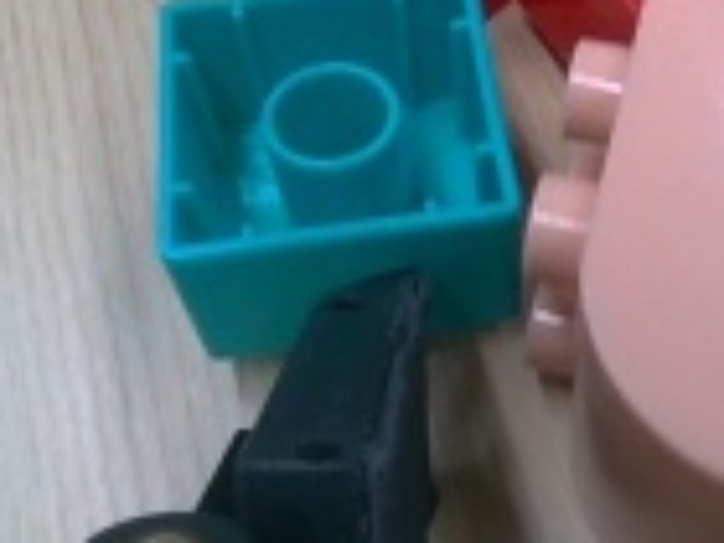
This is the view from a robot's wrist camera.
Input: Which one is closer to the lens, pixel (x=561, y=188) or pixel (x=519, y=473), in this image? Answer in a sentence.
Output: In the depth comparison of pixel (x=561, y=188) and pixel (x=519, y=473), the closer one is pixel (x=561, y=188).
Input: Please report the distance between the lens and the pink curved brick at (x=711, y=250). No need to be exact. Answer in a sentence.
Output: The distance from the camera to the pink curved brick at (x=711, y=250) is 8 cm.
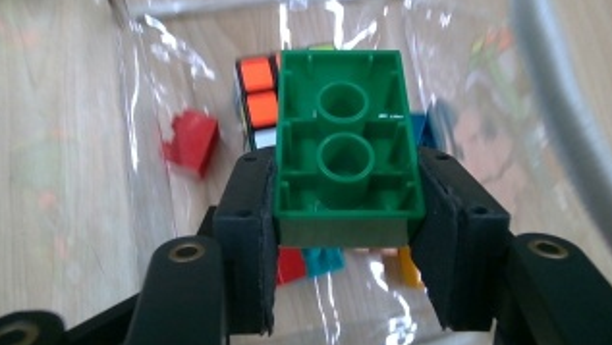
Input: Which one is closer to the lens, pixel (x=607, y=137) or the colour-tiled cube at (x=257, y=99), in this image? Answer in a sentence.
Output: In the depth comparison of pixel (x=607, y=137) and the colour-tiled cube at (x=257, y=99), the closer one is the colour-tiled cube at (x=257, y=99).
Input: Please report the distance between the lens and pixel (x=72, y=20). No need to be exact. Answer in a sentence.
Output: The distance from the camera to pixel (x=72, y=20) is 26 cm.
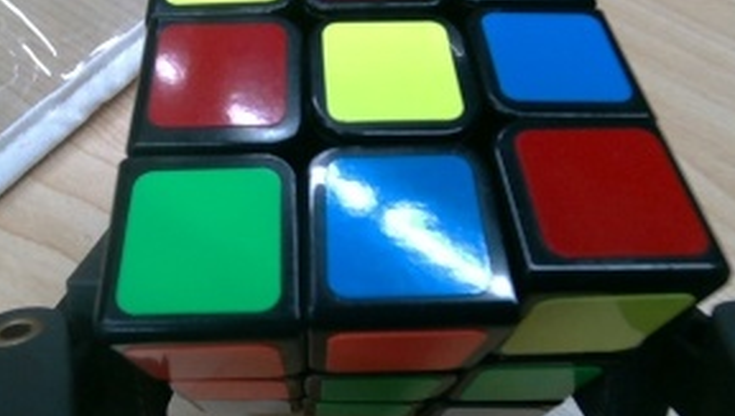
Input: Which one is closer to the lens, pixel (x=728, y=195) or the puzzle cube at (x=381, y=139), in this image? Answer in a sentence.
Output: In the depth comparison of pixel (x=728, y=195) and the puzzle cube at (x=381, y=139), the closer one is the puzzle cube at (x=381, y=139).
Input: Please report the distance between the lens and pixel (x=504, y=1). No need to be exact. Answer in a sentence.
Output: The distance from the camera to pixel (x=504, y=1) is 6 cm.
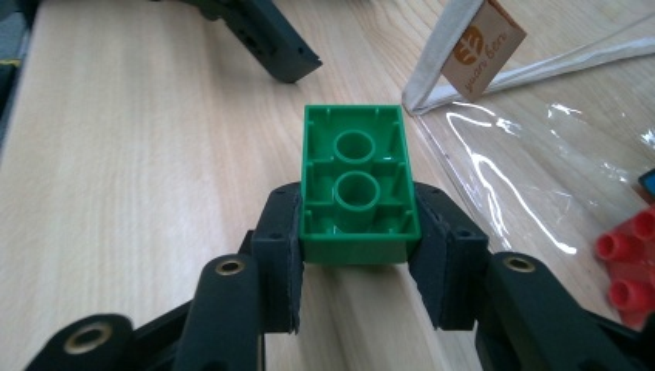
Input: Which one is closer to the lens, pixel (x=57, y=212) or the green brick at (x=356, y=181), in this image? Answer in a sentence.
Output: In the depth comparison of pixel (x=57, y=212) and the green brick at (x=356, y=181), the closer one is the green brick at (x=356, y=181).
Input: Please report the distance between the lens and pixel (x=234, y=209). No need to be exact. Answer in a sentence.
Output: The distance from the camera to pixel (x=234, y=209) is 13 cm.
